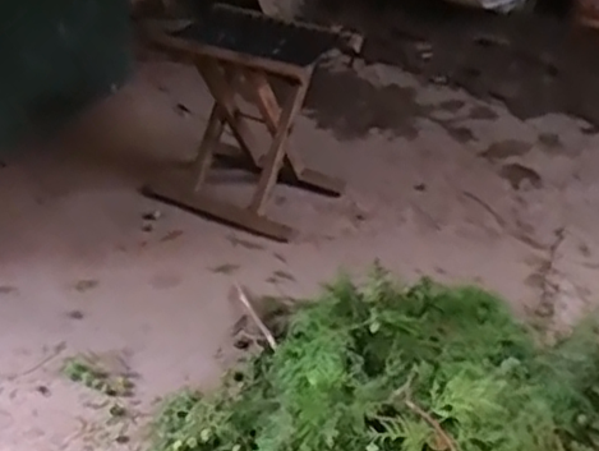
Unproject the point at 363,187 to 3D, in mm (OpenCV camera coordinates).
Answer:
(126, -76, 1567)

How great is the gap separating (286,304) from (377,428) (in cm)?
43.5

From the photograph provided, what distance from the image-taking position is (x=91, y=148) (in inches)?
60.64

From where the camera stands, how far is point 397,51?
82.48 inches

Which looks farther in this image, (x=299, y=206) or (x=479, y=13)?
(x=479, y=13)

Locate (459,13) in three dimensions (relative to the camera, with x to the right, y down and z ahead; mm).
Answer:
(427, -568, 2127)

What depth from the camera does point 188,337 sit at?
1.198 m

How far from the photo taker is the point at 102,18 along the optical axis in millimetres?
1611

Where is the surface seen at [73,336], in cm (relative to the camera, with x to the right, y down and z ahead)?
(-34.6, 17.0, 119.6)

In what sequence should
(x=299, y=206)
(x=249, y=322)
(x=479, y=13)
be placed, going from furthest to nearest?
(x=479, y=13)
(x=299, y=206)
(x=249, y=322)

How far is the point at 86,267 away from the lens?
51.60 inches

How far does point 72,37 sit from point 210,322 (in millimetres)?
678

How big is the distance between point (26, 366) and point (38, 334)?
0.068 m

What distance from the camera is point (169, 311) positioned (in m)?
1.250

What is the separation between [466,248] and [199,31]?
604 millimetres

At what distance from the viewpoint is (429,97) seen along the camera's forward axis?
190.8 cm

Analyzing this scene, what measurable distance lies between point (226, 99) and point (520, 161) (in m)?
0.656

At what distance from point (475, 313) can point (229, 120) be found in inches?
23.59

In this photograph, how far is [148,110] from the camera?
1726 mm

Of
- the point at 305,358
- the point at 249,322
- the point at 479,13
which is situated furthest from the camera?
the point at 479,13

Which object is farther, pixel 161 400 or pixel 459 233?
pixel 459 233

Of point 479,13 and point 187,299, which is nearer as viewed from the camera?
point 187,299

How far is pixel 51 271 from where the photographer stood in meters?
1.317
